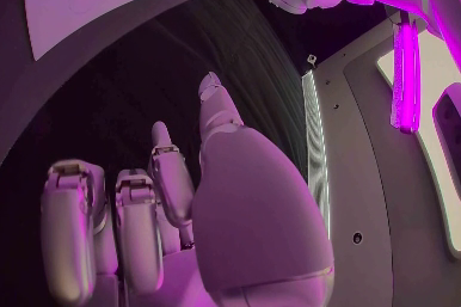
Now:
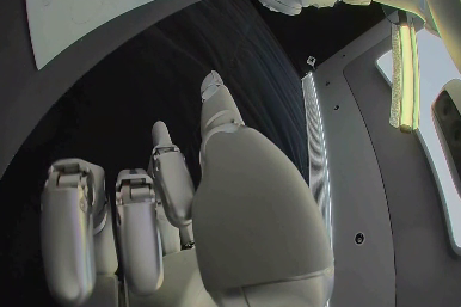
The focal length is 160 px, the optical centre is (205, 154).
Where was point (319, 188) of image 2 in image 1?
[318, 188]
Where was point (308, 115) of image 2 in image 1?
[308, 114]
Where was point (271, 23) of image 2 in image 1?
[271, 19]
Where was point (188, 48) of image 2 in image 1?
[188, 42]
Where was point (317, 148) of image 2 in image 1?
[316, 148]
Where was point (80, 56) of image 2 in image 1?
[78, 48]
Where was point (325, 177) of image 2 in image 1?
[324, 177]
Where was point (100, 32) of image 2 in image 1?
[99, 24]
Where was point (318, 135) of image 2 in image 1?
[317, 135]
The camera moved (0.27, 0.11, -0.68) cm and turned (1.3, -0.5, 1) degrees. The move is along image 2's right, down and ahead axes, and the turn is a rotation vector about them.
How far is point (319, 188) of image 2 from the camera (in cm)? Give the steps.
Match in image 1: (318, 188)
Lens distortion: too large to triangulate
Depth ≈ 134.8 cm
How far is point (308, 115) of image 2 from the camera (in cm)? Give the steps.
Match in image 1: (308, 114)
Lens distortion: too large to triangulate
Depth ≈ 203.4 cm
